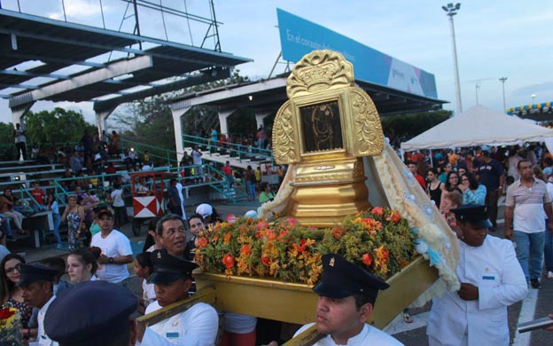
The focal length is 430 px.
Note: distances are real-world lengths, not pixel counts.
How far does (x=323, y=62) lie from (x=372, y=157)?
0.89 meters

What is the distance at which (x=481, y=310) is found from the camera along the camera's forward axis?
9.50 feet

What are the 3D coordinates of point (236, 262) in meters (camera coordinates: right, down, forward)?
(-0.26, 0.58, 2.79)

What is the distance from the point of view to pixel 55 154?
18.6 meters

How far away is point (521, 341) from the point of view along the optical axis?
173 inches

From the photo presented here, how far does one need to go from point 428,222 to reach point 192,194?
16.6 meters

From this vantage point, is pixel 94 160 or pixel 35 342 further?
pixel 94 160

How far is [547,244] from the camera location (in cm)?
632

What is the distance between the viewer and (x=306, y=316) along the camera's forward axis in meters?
2.41

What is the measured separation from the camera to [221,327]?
2871 mm

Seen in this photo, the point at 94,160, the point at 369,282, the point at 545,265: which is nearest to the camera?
the point at 369,282

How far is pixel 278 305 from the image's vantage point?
8.30 ft

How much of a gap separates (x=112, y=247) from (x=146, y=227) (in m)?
9.46

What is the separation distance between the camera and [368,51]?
2469cm

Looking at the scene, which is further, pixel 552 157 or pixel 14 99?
pixel 14 99

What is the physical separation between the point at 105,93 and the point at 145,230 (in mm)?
7305

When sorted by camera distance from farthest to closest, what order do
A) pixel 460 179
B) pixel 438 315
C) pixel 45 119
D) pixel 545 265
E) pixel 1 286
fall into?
pixel 45 119, pixel 460 179, pixel 545 265, pixel 1 286, pixel 438 315

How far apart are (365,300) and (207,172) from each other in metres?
19.3

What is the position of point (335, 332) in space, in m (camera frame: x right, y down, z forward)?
(0.28, 0.75, 2.02)

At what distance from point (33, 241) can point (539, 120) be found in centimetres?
3878

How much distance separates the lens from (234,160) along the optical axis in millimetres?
22438

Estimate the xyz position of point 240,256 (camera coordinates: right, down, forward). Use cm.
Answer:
(-23, 54, 276)

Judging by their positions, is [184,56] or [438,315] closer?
[438,315]
